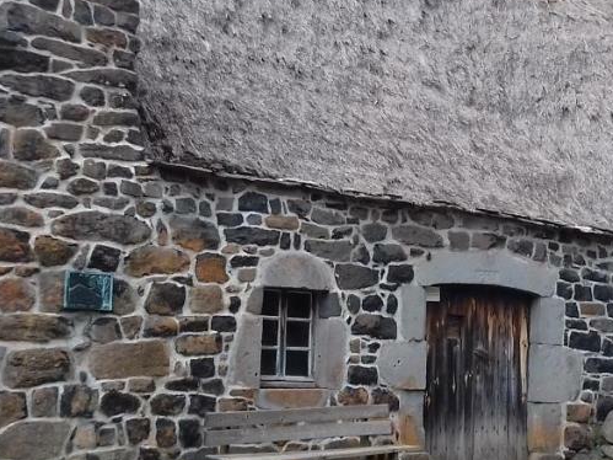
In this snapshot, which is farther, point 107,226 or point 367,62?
point 367,62

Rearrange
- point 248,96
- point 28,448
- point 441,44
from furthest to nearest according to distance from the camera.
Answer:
point 441,44 → point 248,96 → point 28,448

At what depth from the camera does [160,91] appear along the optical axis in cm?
1061

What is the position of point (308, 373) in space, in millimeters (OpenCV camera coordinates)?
(26, 1274, 11044)

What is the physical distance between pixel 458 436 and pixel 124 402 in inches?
159

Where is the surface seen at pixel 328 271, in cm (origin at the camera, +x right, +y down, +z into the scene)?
(20, 37, 1100)

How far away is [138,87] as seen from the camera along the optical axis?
10443 millimetres

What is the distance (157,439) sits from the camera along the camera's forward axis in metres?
9.78

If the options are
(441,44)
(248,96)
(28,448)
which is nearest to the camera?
(28,448)

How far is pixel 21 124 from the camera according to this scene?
30.5 feet

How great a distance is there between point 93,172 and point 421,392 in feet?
13.1

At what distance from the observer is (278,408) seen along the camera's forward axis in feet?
34.4

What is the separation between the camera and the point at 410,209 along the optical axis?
38.2ft

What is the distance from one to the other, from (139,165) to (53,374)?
176 centimetres

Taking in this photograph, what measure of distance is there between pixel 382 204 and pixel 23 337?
3742 millimetres

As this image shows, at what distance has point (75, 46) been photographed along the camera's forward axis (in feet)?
31.4

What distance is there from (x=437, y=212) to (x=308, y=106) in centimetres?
160

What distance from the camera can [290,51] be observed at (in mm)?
12261

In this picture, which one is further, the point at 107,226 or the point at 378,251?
the point at 378,251

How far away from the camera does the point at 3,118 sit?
363 inches

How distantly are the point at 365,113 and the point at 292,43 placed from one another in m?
1.03

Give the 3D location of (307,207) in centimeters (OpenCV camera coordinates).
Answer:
(1, -20, 1088)

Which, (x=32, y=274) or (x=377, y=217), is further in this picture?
(x=377, y=217)
